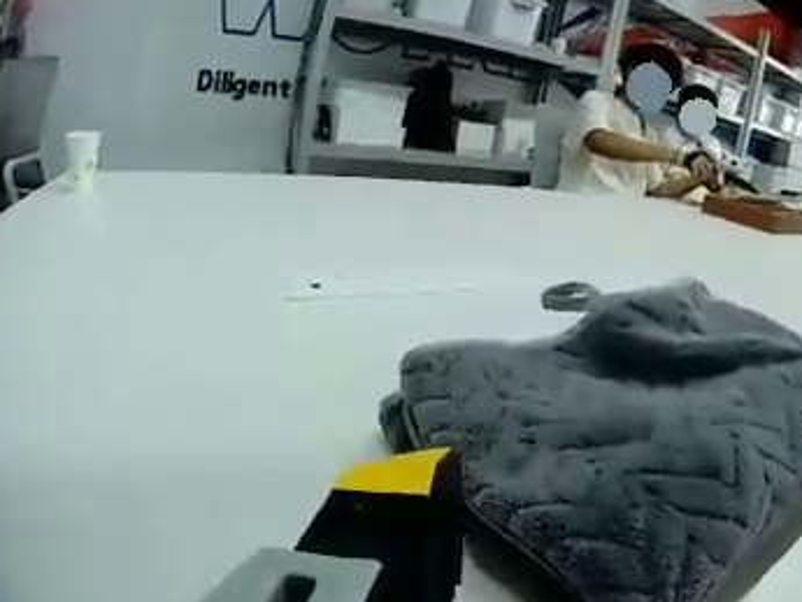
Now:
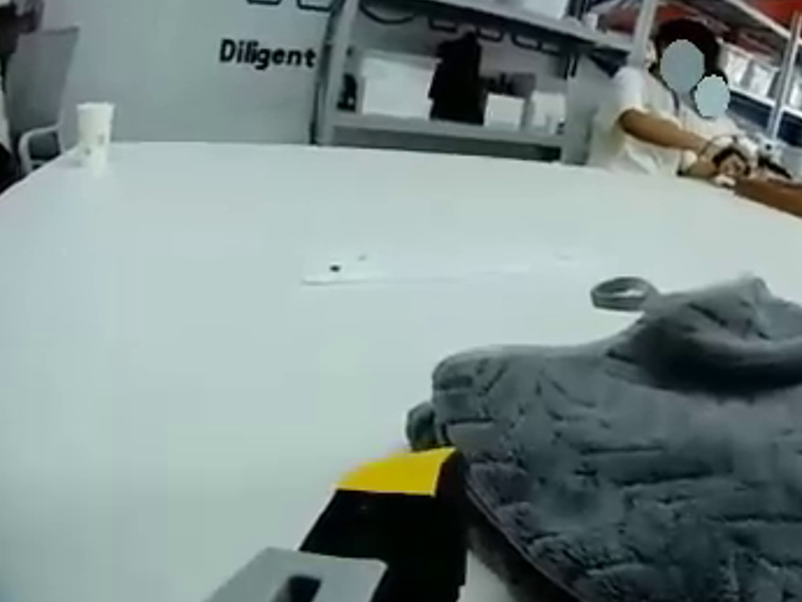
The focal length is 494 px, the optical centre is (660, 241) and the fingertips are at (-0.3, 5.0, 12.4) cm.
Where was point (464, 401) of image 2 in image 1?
[424, 382]
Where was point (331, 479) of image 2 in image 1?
[324, 479]
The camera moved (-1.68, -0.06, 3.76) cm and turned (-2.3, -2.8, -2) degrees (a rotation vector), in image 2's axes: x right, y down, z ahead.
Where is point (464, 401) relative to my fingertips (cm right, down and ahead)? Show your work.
Match in image 1: (424, 382)
Lens distortion: too large to triangulate
Depth by eye ~ 18.6 cm
Right of the camera ~ -8.2 cm
Down from the camera ~ 6.6 cm
From the fingertips = (right, down, depth) - fingertips = (-8.2, 6.6, 18.6) - (-0.3, 5.0, 12.4) = (-7.9, 1.6, 6.2) cm
Between the fingers? no
